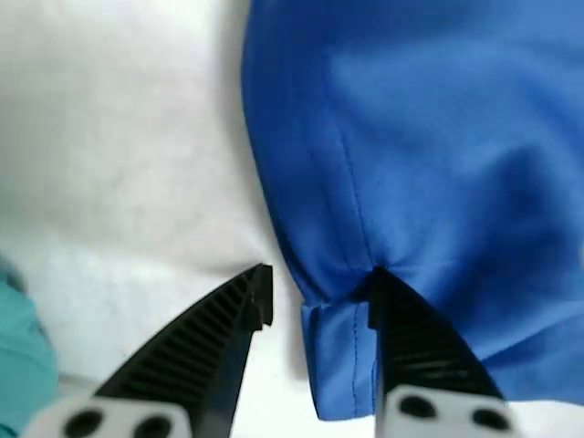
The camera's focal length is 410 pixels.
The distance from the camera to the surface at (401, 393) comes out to 78 mm.
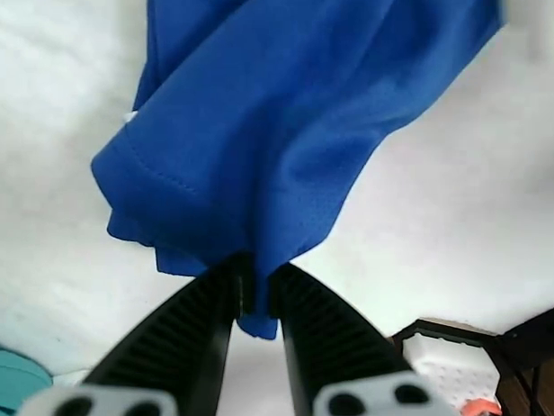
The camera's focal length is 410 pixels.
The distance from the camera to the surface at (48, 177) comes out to 163 mm.
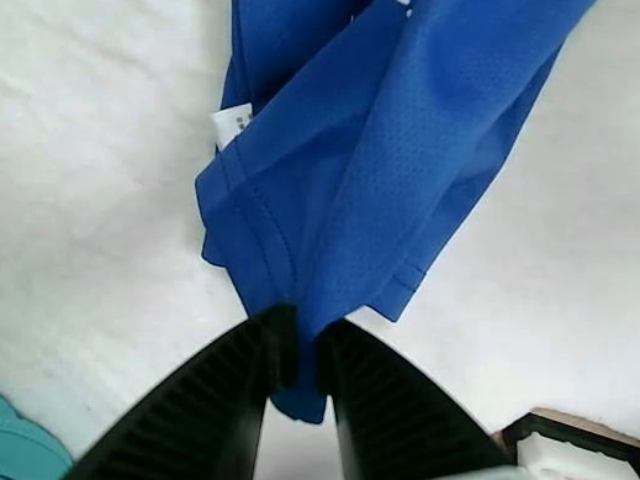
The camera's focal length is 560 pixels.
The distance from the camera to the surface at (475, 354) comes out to 224 mm.
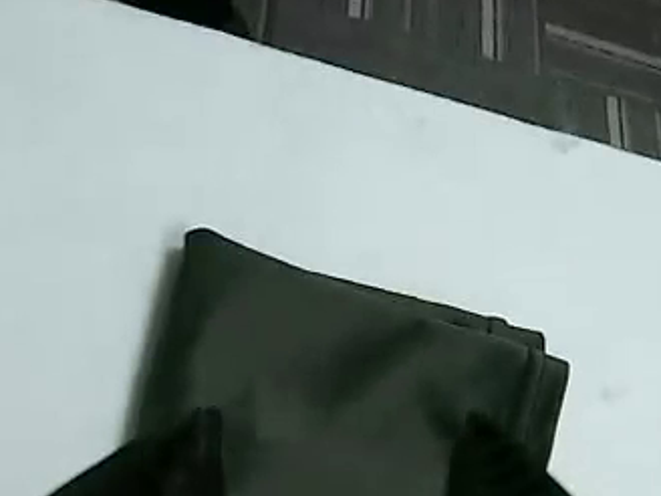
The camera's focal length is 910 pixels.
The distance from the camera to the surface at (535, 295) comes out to 447 mm.
